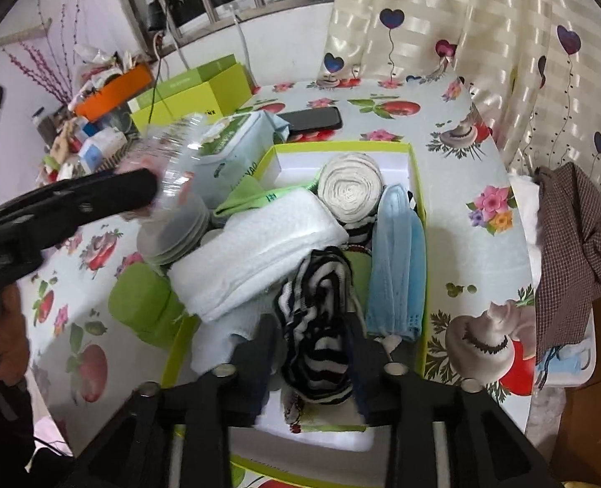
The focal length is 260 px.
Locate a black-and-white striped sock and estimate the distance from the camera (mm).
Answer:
(316, 326), 106 mm

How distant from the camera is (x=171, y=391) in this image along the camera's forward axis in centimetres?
6.7

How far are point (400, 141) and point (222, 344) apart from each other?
30.3 centimetres

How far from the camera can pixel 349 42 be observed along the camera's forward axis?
1.247ft

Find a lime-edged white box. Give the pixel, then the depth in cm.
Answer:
[415,172], 20.1 cm

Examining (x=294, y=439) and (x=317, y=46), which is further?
(x=317, y=46)

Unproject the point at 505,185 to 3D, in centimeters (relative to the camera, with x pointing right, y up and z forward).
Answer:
(18.7, 5.7, 17.5)

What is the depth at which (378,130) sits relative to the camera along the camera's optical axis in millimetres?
318

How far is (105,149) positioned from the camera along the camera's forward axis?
511mm

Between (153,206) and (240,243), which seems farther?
(240,243)

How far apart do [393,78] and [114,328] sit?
0.627 meters

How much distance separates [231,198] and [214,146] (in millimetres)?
76

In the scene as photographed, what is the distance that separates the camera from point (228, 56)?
44.2 centimetres

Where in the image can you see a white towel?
(262, 251)

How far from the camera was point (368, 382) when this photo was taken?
0.071 metres

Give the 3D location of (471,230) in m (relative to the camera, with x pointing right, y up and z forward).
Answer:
(0.147, 0.014, 0.185)

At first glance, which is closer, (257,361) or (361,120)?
(257,361)

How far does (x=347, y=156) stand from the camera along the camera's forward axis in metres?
0.172

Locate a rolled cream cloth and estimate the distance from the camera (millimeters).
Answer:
(351, 188), 165 millimeters

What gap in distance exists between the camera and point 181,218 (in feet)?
0.622

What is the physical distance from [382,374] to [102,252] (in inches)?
15.44

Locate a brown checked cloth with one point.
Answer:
[569, 242]
